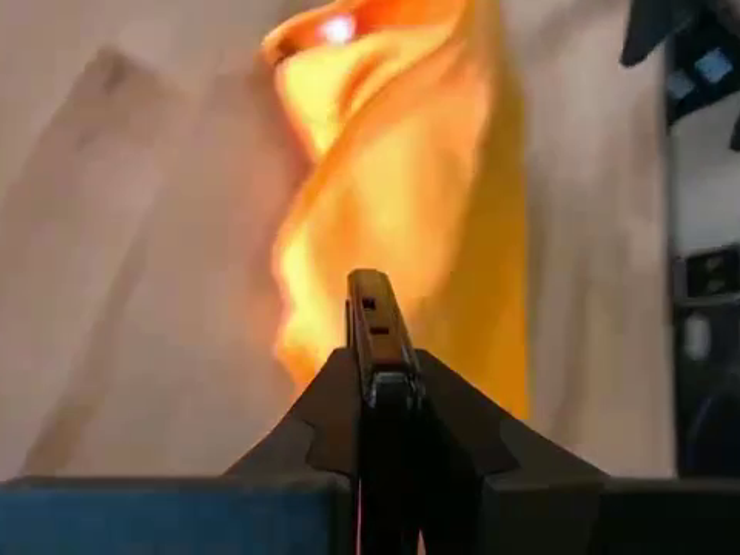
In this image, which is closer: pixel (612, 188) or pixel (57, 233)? pixel (57, 233)
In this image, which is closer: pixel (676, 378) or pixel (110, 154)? pixel (110, 154)
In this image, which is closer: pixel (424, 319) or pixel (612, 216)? pixel (424, 319)
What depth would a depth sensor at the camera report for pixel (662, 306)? around 15.4 inches
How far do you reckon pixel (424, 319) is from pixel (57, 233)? around 5.5 inches
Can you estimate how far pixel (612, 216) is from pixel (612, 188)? around 1.0 inches
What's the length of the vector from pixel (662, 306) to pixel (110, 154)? around 15.2 inches
